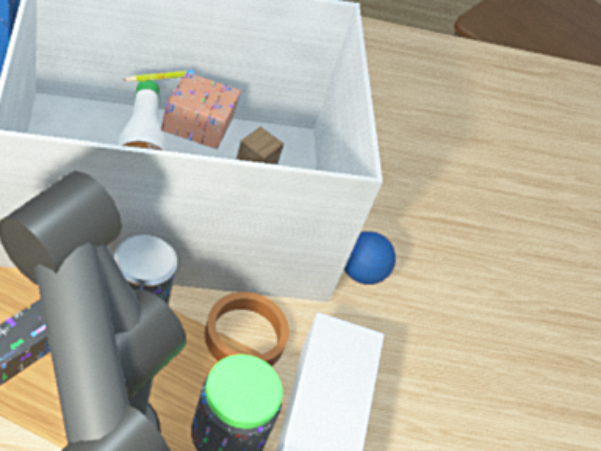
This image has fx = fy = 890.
Estimate how far from the lens the ball located at (371, 259) is. Round it. Answer in a sentence.
From where the picture was taken, the ball located at (371, 259) is about 1.07 meters away.

Estimate how far from the lens the point at (57, 88) is. Round it. Answer in a sentence.
From where the picture was taken, the point at (57, 88) is about 1.19 meters away.

Estimate how far from the lens the point at (97, 220) is. Round it. Answer in a sentence.
From where the picture was taken, the point at (97, 220) is about 0.71 meters away.

Estimate how far from the lens the point at (22, 108) is. Round it. Answer in a sentence.
From where the picture was taken, the point at (22, 108) is about 1.07 meters away.

Estimate how far from the lens the point at (180, 146) is. Round it. Answer in a sentence.
From where the picture was taken, the point at (180, 146) is about 1.20 meters away.

Estimate how far from the lens the point at (63, 14) is. Round it. Answer in a sentence.
From where the picture was taken, the point at (63, 14) is about 1.10 meters away.

Distance from camera: which is greater, the point at (61, 296) or the point at (313, 450)? Answer in a sentence.
Comparing how far the point at (61, 296) and the point at (313, 450) are from the camera, the farther is the point at (313, 450).

